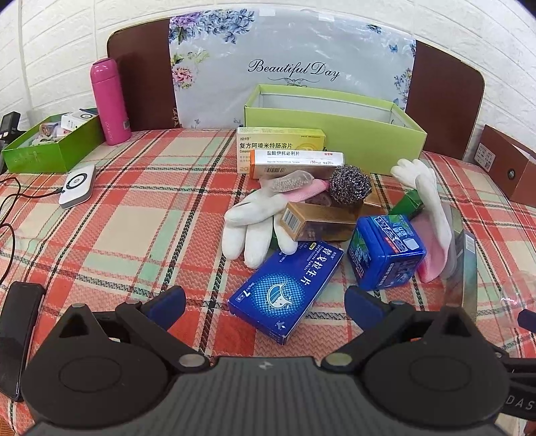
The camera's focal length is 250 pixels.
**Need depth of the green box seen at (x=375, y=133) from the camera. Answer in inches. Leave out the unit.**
12.6

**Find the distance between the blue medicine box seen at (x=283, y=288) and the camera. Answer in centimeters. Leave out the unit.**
20.7

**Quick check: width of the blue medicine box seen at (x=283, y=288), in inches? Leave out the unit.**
2.2

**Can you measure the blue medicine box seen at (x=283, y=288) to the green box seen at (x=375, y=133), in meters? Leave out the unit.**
0.264

